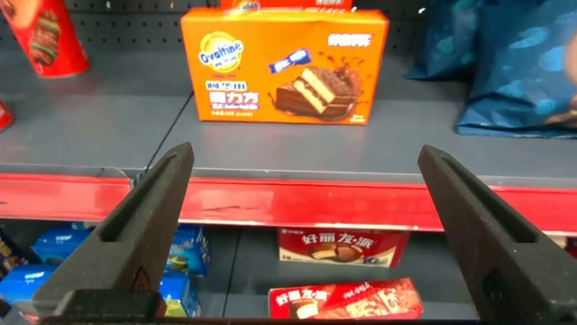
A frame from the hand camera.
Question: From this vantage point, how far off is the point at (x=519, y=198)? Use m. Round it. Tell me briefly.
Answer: 0.25 m, roughly.

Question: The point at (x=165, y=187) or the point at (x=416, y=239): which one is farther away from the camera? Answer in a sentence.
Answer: The point at (x=416, y=239) sits farther back.

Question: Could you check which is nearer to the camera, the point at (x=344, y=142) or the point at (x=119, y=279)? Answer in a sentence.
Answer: The point at (x=119, y=279) is in front.

